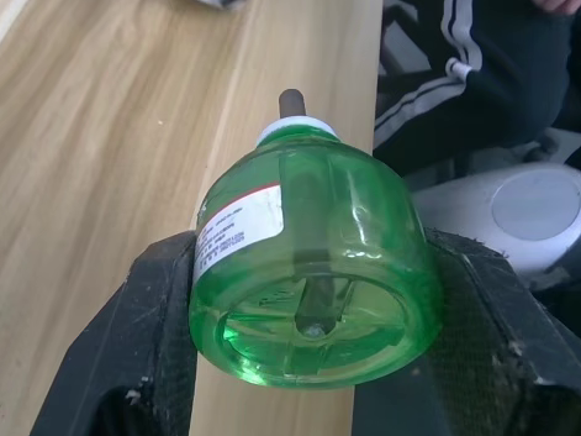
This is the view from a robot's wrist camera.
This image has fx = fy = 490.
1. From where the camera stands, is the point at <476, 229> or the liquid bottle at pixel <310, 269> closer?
the liquid bottle at pixel <310, 269>
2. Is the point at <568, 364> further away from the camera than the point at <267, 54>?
nope
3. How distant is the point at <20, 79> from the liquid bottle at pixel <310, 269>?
0.273 m
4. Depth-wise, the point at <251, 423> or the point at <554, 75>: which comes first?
the point at <251, 423>
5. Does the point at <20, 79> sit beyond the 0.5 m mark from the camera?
nope
